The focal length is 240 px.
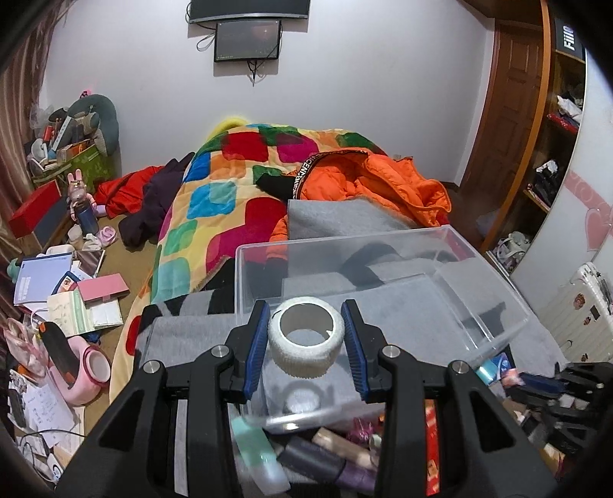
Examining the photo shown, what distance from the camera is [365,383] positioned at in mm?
68

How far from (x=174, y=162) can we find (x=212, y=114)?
0.694 m

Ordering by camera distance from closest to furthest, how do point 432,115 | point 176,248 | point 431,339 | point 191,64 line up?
point 431,339 < point 176,248 < point 191,64 < point 432,115

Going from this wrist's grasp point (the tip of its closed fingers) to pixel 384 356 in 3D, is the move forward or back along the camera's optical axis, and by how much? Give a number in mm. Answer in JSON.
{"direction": "back", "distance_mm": 57}

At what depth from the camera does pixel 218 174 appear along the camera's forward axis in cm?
61.4

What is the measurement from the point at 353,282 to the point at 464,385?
22.3 centimetres

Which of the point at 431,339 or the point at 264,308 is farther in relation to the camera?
the point at 431,339

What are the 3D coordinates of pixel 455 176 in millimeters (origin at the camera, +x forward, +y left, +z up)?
(2111, -1614, 769)

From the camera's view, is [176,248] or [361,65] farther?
[361,65]

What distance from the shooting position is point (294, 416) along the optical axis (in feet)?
0.338

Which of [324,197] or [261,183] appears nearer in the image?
[324,197]

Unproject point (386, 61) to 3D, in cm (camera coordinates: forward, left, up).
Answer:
(124.2, -57.7, 134.8)

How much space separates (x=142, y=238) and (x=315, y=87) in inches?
55.07

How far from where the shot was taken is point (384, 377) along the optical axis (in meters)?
0.068

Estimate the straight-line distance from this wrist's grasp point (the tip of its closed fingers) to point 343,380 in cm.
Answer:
10.6

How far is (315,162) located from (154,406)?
0.563 metres

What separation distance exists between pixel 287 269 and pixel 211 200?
405 millimetres

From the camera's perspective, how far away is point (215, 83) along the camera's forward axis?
116.6 cm

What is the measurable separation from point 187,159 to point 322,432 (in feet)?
3.450

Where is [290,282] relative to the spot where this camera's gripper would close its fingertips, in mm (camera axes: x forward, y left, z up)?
(122, 18, -3)

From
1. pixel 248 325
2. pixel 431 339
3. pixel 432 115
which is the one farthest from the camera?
pixel 432 115

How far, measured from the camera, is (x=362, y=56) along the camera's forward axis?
1.205 meters

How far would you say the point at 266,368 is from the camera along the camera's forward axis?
0.631 feet

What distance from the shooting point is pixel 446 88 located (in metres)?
1.406

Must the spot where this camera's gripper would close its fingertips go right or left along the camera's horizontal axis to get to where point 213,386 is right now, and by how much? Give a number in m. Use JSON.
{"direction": "left", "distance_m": 0.029}

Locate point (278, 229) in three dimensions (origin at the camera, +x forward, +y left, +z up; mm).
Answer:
(409, 50, 31)

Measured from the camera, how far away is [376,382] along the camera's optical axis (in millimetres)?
67
